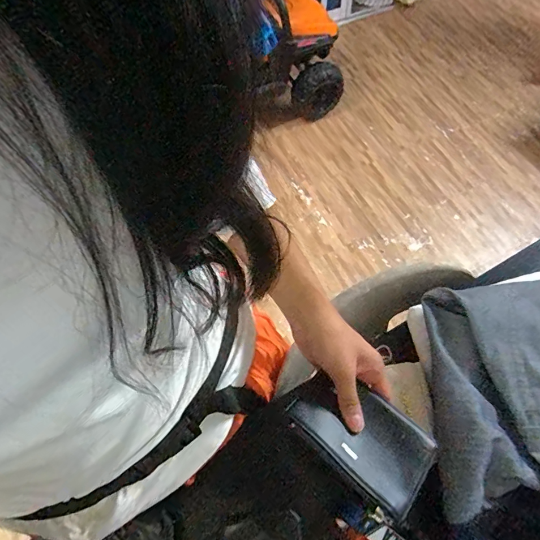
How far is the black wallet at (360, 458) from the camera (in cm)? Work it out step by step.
Edge pixels: (285, 394), (413, 503)
Real size ~ 15.4 cm
Size in the image = sqrt((413 - 285)**2 + (503 - 394)**2) = 168 px
Focal length ~ 400 px
Depth = focal length * real size / size in the image = 400 * 15.4 / 168 = 36.7 cm
